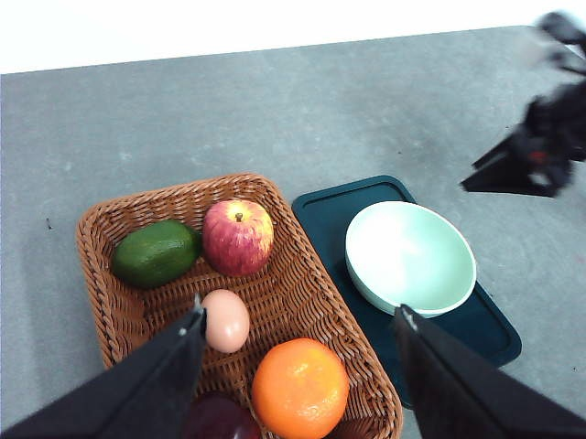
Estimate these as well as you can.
the egg z-depth - 36 cm
the apple at (236,233) measured width - 7 cm
the basket depth (from camera) - 42 cm
the avocado_width - 6 cm
